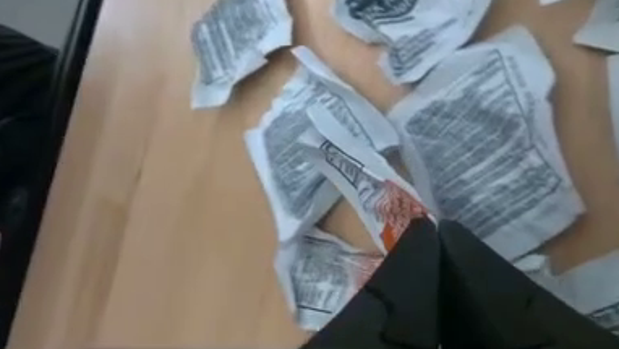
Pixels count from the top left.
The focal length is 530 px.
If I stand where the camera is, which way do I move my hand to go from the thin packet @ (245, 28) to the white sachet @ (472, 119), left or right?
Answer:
right
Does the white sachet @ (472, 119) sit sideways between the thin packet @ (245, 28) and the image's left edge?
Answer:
no
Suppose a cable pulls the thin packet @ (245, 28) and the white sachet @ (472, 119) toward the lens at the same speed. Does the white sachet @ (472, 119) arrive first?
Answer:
yes
